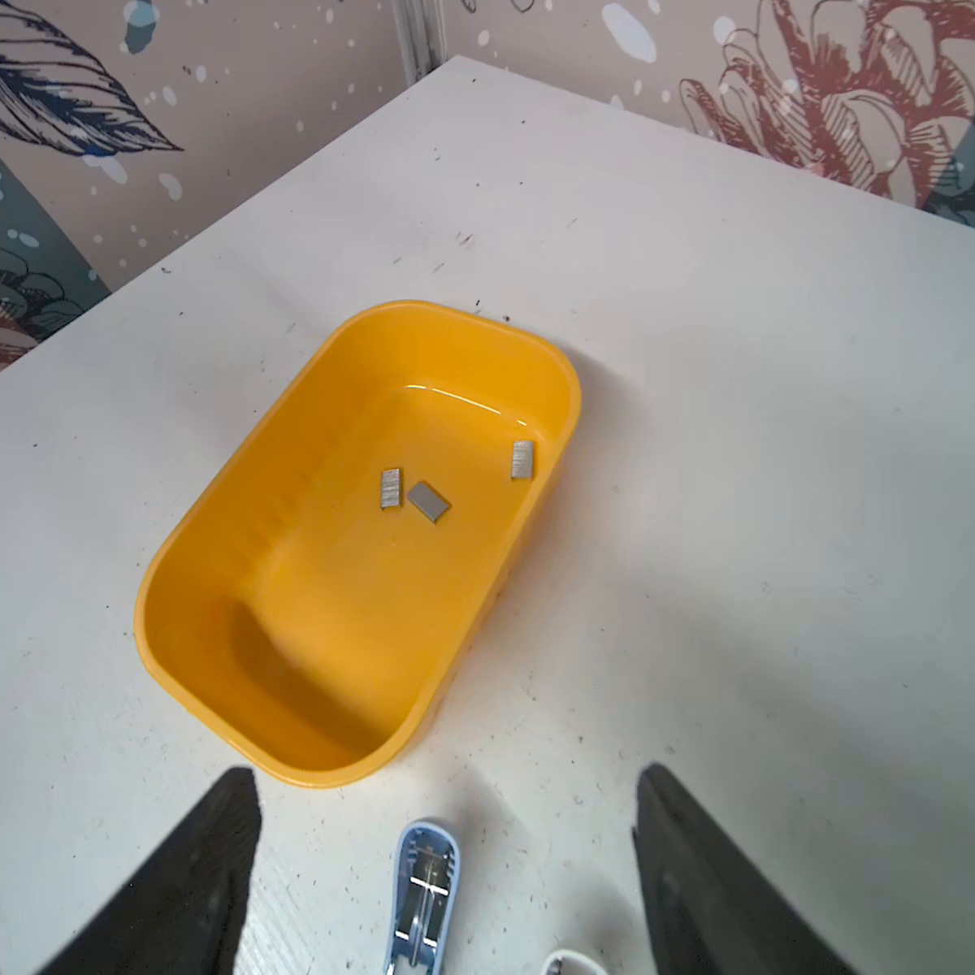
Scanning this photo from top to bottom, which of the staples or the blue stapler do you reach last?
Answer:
the blue stapler
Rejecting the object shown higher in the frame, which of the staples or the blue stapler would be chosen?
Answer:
the blue stapler
